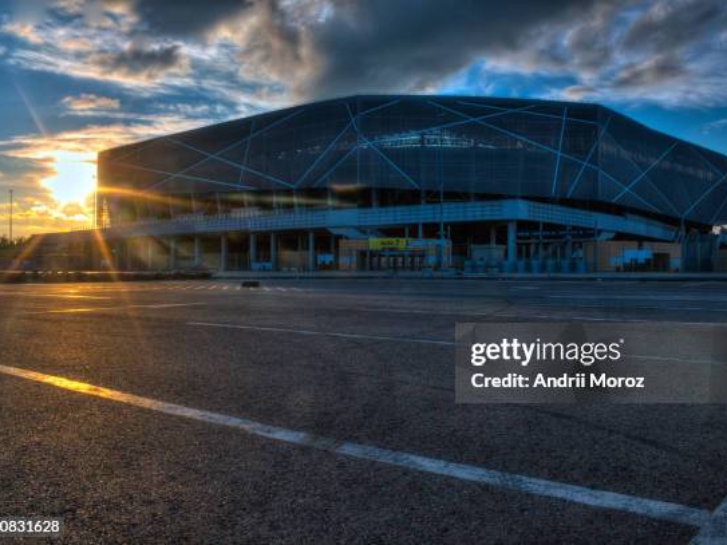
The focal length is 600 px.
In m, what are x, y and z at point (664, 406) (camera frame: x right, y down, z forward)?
(2.34, 1.04, 4.57)

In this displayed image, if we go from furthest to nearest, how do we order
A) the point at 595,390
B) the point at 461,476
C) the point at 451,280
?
1. the point at 451,280
2. the point at 595,390
3. the point at 461,476

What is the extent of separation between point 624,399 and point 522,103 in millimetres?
77367

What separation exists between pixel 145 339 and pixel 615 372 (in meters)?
6.51

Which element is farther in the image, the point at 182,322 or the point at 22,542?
the point at 182,322

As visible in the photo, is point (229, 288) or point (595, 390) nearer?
point (595, 390)

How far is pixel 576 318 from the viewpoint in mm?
11636

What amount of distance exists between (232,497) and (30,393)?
129 inches

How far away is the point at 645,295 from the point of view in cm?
1952

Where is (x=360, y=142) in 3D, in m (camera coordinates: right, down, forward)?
(-0.32, -16.73, 77.04)

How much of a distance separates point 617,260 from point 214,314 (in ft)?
171

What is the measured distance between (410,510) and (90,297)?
19.4m

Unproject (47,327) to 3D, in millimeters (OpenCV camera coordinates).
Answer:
(-5583, 969, 10753)

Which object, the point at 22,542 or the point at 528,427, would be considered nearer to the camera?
the point at 22,542

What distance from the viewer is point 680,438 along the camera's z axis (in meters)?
3.69

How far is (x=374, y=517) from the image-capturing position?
2.63 meters

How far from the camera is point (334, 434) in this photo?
3.92m

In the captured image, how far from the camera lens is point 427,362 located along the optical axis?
675cm

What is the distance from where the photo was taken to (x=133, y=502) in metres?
2.82

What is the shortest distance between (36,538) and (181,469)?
806 millimetres

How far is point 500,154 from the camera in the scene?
76311 millimetres

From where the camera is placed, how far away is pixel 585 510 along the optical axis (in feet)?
8.64

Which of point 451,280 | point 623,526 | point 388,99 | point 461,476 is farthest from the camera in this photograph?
point 388,99
